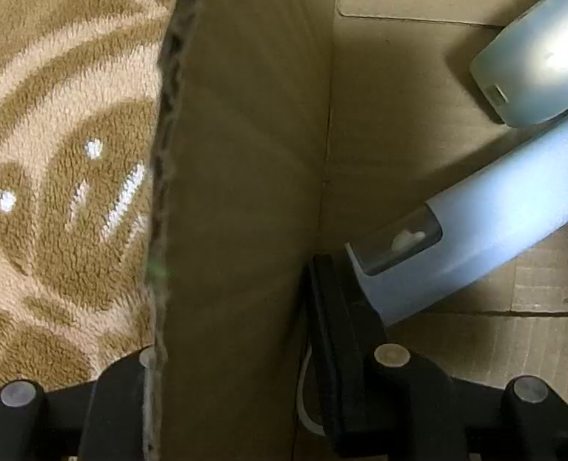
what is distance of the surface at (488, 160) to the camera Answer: Roughly 13.5 cm.
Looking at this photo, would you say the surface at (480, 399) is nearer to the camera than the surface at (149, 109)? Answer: Yes
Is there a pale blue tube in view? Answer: Yes
